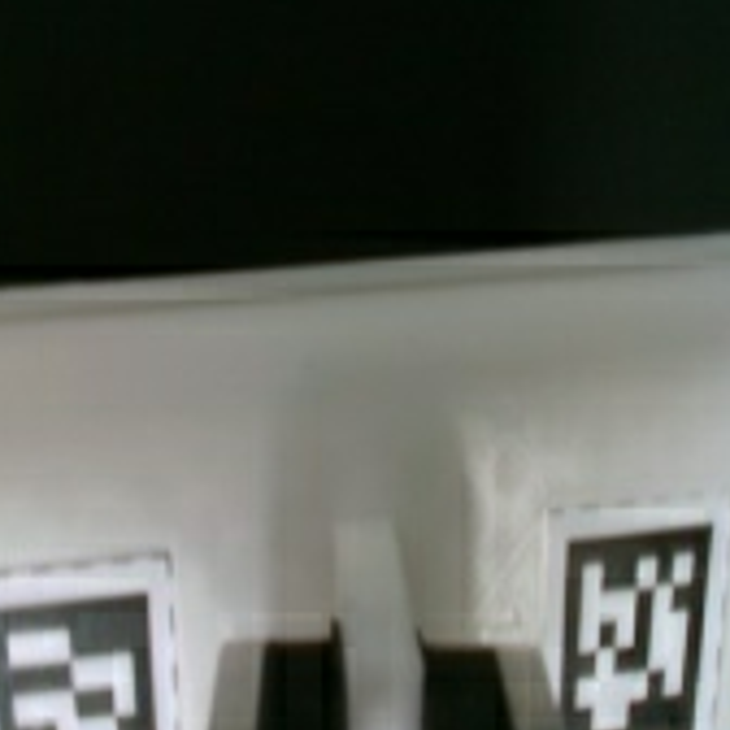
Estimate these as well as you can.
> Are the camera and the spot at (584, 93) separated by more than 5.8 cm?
yes
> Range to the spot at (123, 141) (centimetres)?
around 12.9 cm
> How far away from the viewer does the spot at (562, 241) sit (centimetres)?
around 15.1 cm
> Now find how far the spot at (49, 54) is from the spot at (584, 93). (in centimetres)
around 10.6 cm
